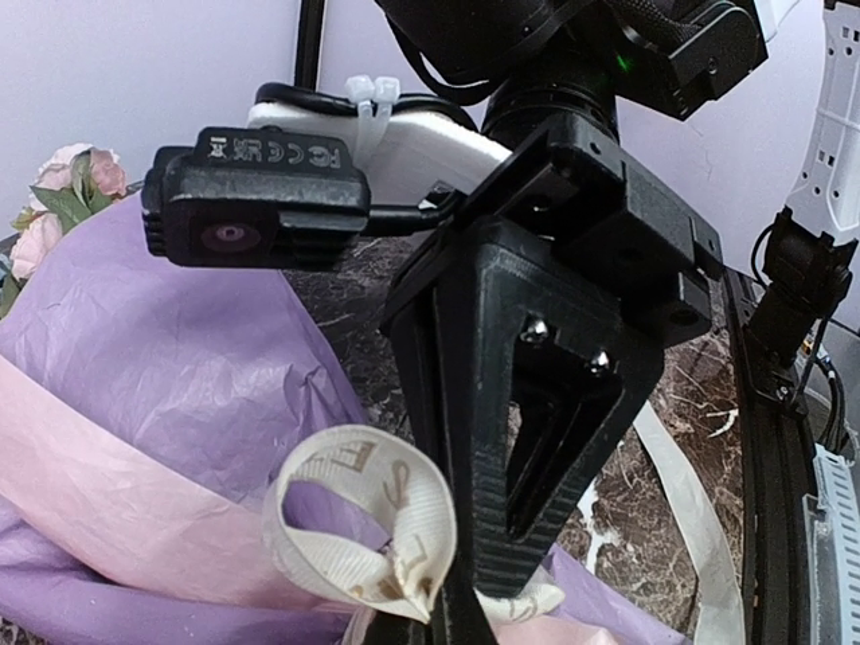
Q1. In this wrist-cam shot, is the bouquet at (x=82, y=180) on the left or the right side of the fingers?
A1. left

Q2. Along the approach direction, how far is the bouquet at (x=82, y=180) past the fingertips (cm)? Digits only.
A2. 17.4

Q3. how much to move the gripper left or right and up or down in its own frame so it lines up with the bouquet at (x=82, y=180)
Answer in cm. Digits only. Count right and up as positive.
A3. -20.9, 7.8

